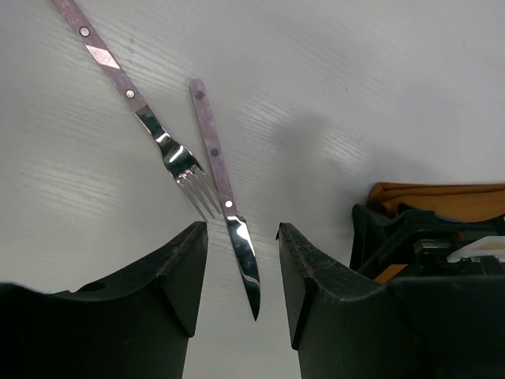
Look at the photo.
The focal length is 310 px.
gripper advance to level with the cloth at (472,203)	13 cm.
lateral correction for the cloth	Right.
